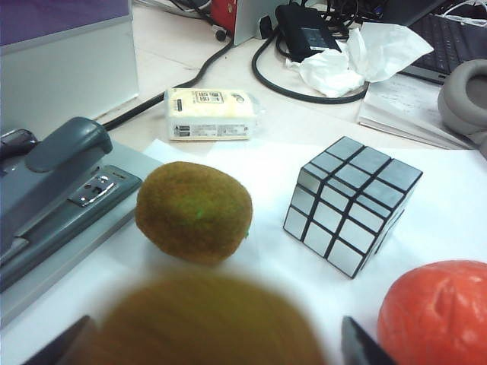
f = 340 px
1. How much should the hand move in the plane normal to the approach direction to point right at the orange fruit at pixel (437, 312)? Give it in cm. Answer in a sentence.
Move the gripper 8.4 centimeters to the right and 3.3 centimeters down.
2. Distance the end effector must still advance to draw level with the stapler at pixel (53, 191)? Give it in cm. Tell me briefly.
10.3 centimeters or so.
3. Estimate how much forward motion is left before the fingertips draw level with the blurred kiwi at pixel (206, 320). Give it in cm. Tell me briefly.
It's 6.2 centimeters.
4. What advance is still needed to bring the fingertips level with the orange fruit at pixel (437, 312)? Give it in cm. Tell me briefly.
3.2 centimeters ahead.
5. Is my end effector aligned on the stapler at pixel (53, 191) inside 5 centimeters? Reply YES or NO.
NO
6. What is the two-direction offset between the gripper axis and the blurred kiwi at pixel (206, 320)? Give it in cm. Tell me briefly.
It's 1.5 centimeters to the left and 7.6 centimeters down.
